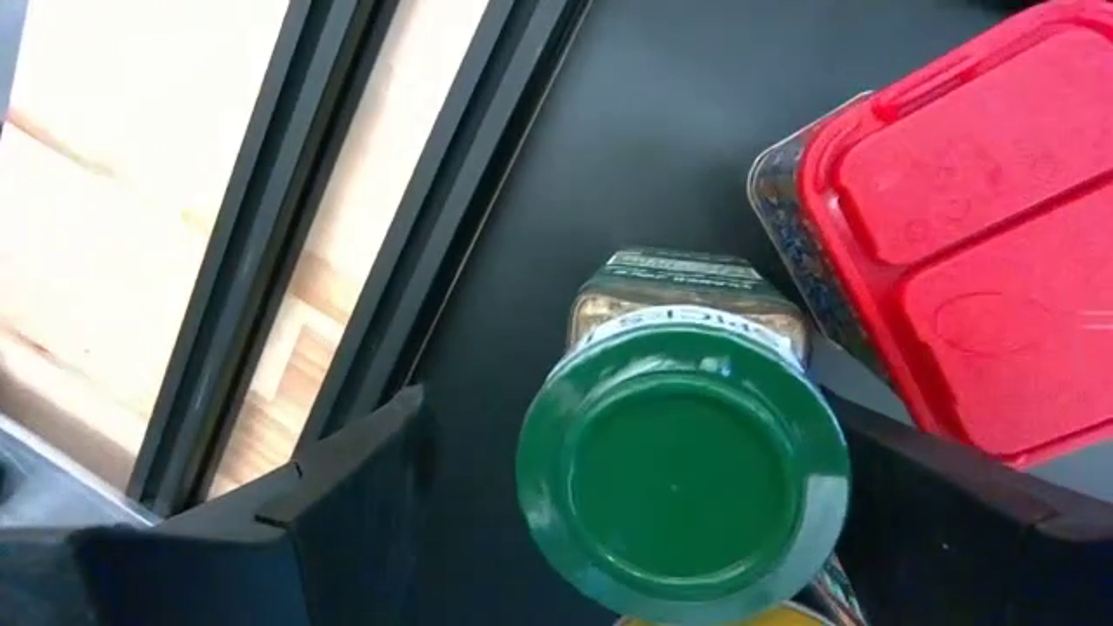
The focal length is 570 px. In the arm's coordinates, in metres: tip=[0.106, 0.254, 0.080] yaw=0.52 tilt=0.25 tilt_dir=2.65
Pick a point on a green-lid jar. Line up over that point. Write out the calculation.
Green-lid jar: at (684, 470)
Spot straight below the gripper: (613, 416)
Gap right in the image ≈ 0.011 m
Gap up in the image ≈ 0.004 m
Image right, in the arm's axes = (cos(yaw), sin(yaw)) = (cos(0.52), sin(0.52)) = (0.868, 0.497)
Image up, in the arm's axes = (-sin(yaw), cos(yaw)) = (-0.497, 0.868)
Move = gap right × image right + gap up × image up = 0.011 × (0.868, 0.497) + 0.004 × (-0.497, 0.868) = (0.008, 0.009) m
New position = tip + move = (0.106, 0.254) + (0.008, 0.009) = (0.114, 0.263) m
Distance to move = √(0.008² + 0.009²) = 0.012 m
Lined up before the move (within 0.02 m)? 0.012 < 0.02, so yes
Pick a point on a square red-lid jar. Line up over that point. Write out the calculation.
Square red-lid jar: at (974, 226)
Spot straight below the gripper: (613, 416)
Gap right in the image ≈ 0.056 m
Gap up in the image ≈ 0.036 m
Image right, in the arm's axes = (cos(yaw), sin(yaw)) = (cos(0.52), sin(0.52)) = (0.868, 0.497)
Image up, in the arm's axes = (-sin(yaw), cos(yaw)) = (-0.497, 0.868)
Move = gap right × image right + gap up × image up = 0.056 × (0.868, 0.497) + 0.036 × (-0.497, 0.868) = (0.031, 0.059) m
New position = tip + move = (0.106, 0.254) + (0.031, 0.059) = (0.137, 0.313) m
Distance to move = √(0.031² + 0.059²) = 0.067 m
Lined up before the move (within 0.02 m)? 0.067 ≥ 0.02, so no
